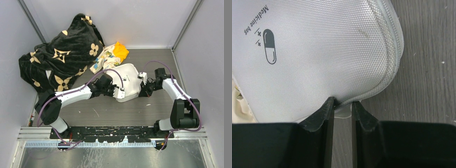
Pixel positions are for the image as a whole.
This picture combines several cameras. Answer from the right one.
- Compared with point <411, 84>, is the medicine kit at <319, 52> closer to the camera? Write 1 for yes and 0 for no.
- 1
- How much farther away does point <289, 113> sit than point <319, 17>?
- 49 mm more distance.
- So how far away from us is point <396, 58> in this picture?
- Estimated at 110 mm.
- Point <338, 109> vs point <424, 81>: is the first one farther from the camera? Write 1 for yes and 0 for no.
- 0
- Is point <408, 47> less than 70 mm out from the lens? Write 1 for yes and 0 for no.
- 0
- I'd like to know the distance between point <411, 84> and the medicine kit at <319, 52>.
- Estimated: 131 mm.
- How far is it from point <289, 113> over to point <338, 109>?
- About 75 mm apart.
